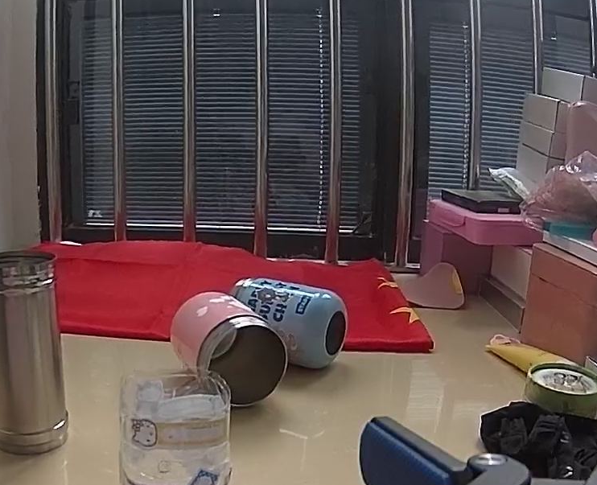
Operator: Check which of the steel cylinder cup at <21, 351> and the red cloth at <166, 287> is farther from the camera.
Robot: the red cloth
Operator: is the black cloth at <536, 436> behind the blue cup at <294, 311> depth-wise
(yes/no)
Robot: no
Operator: Of the spot at pixel <429, 424> and the spot at pixel <556, 292>, which sits deeper in the scene?
Robot: the spot at pixel <556, 292>
Operator: Hey, which is nearer the camera, the pink cup at <230, 339> or the spot at pixel <234, 265>?
Robot: the pink cup at <230, 339>
Operator: Please tell me the depth of the spot at pixel <67, 478> as seen from the camera. Roughly is fine.
Robot: about 38 cm
Operator: Depth to the spot at pixel <151, 463>, please. Roughly is fine.
Robot: about 30 cm
Operator: What's the distance to the spot at pixel <436, 257> from the camera position? Roughly is fine.
Robot: about 99 cm
